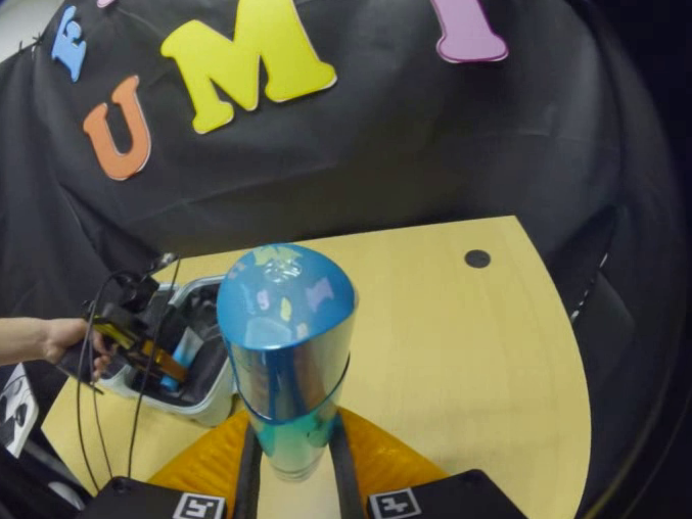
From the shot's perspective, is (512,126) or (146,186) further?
(146,186)

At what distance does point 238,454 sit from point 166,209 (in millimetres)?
916

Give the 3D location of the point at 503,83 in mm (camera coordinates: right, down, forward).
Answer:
(314, -371, 464)

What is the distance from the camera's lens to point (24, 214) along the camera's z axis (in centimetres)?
65.7

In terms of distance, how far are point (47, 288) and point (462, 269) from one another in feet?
4.240

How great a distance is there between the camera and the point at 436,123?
0.547 meters

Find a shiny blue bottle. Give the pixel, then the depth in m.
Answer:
(285,341), 0.064 m

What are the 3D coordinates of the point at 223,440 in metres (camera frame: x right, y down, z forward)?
(-0.047, 0.085, 0.105)

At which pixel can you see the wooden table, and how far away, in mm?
(457,361), 405 mm

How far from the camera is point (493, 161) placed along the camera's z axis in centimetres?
57.8

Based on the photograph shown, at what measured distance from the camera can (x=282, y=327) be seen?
0.066m

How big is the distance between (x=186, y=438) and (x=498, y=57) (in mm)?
921

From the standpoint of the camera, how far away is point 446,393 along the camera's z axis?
0.365 meters

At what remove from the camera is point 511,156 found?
56.1cm

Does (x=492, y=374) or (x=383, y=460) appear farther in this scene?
(x=492, y=374)

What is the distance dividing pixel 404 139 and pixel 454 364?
46.2 cm

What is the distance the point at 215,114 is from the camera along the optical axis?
609 mm

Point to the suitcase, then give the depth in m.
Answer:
(201,397), 0.433 m

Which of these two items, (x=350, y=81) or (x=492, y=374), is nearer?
(x=492, y=374)

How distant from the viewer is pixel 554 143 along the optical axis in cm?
52.0
